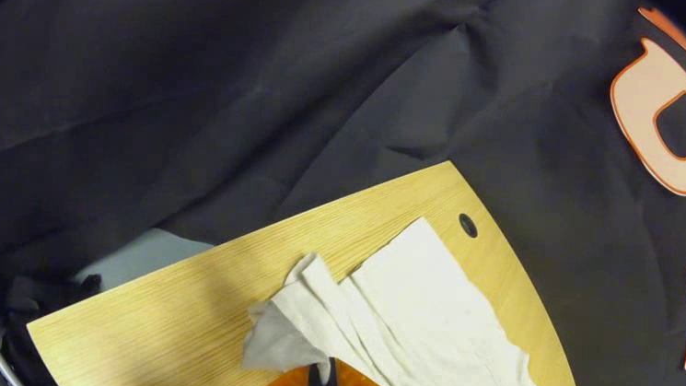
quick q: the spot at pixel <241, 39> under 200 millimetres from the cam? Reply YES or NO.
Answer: NO
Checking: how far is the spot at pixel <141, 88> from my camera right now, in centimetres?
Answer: about 35.5 centimetres
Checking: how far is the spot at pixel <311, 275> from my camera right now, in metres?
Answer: about 0.264 metres
